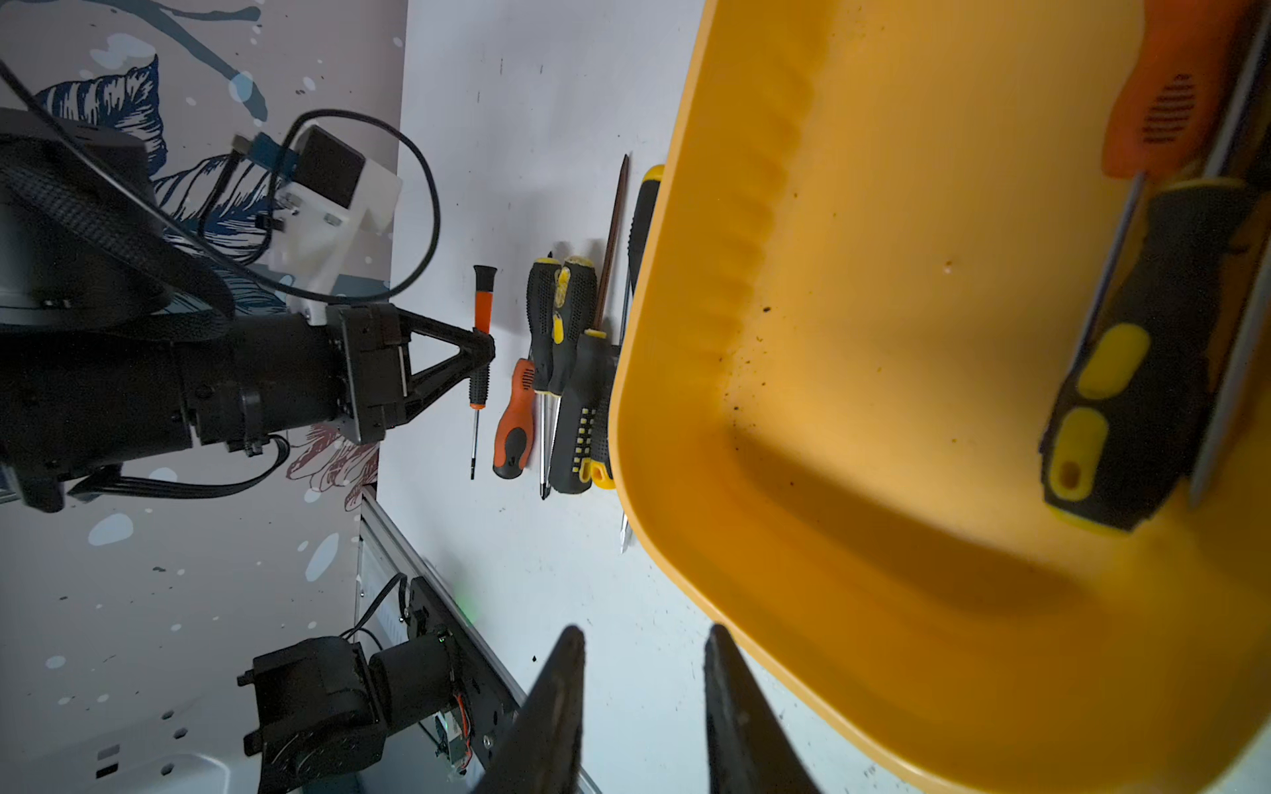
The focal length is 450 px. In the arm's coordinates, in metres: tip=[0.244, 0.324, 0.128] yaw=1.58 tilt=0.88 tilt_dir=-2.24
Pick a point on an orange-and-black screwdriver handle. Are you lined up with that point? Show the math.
Orange-and-black screwdriver handle: pixel (1132, 406)
Where the gripper would land if lowered straight down: (824, 546)
Error right in the picture ≈ 0.079 m
Error up in the picture ≈ 0.049 m
Picture right, in the arm's axes = (cos(yaw), sin(yaw)) = (cos(1.58), sin(1.58)) = (-0.009, 1.000)
Picture up, in the arm's axes = (-sin(yaw), cos(yaw)) = (-1.000, -0.009)
Move = error right × picture right + error up × picture up = 0.079 × (-0.009, 1.000) + 0.049 × (-1.000, -0.009) = (-0.050, 0.079) m
New position = tip + move = (0.244, 0.324) + (-0.050, 0.079) = (0.194, 0.403) m
Distance to move = √((-0.050)² + 0.079²) = 0.093 m
Lined up (within 0.02 m)? 0.093 ≥ 0.02, so no
